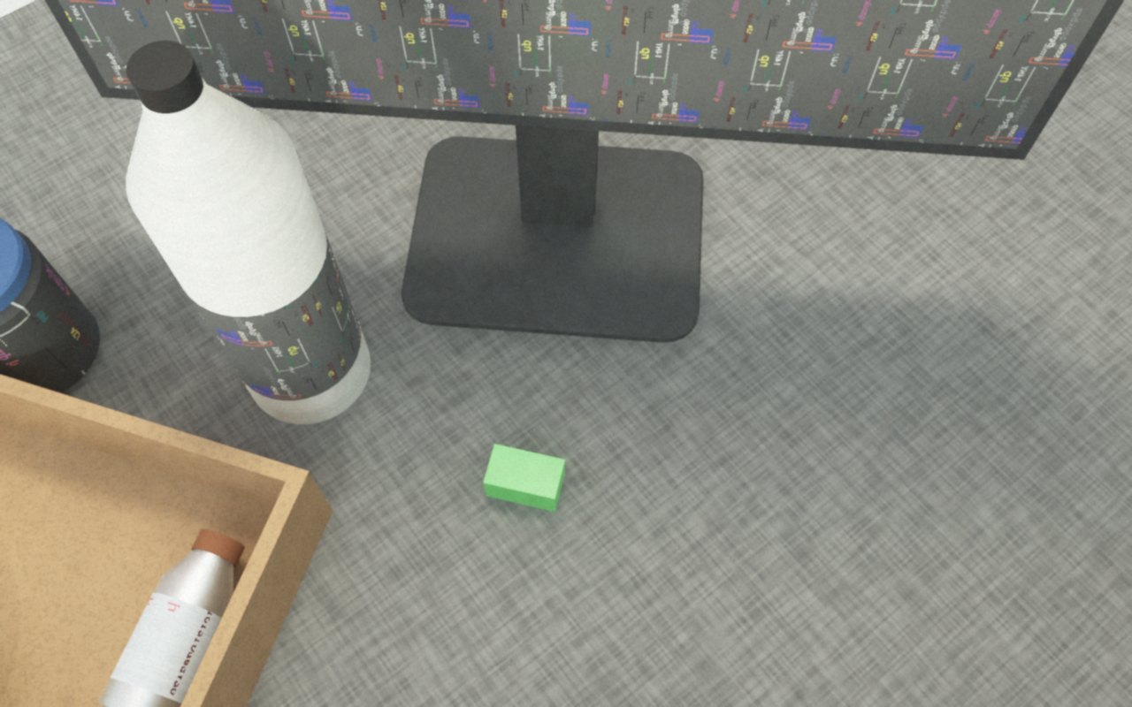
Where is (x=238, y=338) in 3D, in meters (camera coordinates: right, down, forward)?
(-0.194, -0.009, 0.620)

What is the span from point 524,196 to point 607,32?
189mm

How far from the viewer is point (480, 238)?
791mm

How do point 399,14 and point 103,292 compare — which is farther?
point 103,292

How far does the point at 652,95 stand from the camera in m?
0.645

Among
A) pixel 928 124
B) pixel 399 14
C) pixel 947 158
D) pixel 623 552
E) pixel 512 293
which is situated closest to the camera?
pixel 399 14

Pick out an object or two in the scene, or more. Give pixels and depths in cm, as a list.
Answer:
- bottle (243, 239): 53.2 cm
- block (524, 477): 68.7 cm

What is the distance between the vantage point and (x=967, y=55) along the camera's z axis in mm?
592

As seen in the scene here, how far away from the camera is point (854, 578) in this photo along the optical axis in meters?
0.682

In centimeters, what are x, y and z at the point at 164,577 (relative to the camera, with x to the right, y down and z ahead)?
(-24.6, 13.7, 63.9)

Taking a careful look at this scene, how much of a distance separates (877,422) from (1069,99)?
0.352 meters

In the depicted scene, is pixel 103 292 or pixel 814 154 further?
pixel 814 154

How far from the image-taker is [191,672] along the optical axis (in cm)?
62.2

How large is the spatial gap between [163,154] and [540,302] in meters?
0.323

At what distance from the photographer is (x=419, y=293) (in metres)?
0.769

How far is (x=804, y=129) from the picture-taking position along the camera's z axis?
660mm

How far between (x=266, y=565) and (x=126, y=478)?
163 mm

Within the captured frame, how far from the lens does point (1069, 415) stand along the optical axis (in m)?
0.735
